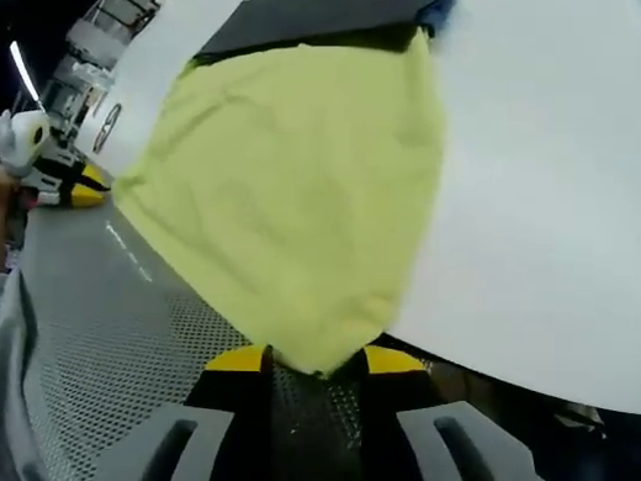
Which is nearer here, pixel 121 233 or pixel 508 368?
pixel 508 368

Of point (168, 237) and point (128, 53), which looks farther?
point (128, 53)

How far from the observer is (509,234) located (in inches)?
4.22

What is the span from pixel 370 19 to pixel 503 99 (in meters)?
0.12

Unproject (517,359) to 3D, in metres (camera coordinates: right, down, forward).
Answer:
(0.099, 0.060, 0.093)

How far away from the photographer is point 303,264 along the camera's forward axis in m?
0.15

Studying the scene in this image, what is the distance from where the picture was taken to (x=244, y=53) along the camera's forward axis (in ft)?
0.76

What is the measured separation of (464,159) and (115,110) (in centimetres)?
71.4

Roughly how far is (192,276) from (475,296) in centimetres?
19.2

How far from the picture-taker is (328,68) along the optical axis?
0.17 m

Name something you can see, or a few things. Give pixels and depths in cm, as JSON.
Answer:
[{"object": "garment", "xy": [306, 196], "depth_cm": 15.8}]

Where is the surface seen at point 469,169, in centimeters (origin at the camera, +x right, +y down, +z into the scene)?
(8.1, -3.8, 12.2)

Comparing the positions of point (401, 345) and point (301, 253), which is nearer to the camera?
point (401, 345)

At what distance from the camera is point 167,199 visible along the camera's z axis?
22.9cm

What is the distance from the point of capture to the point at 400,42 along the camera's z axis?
0.15 meters

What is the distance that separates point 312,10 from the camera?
0.20 m

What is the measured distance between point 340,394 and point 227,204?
5.94 inches

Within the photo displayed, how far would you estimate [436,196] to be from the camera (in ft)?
0.42
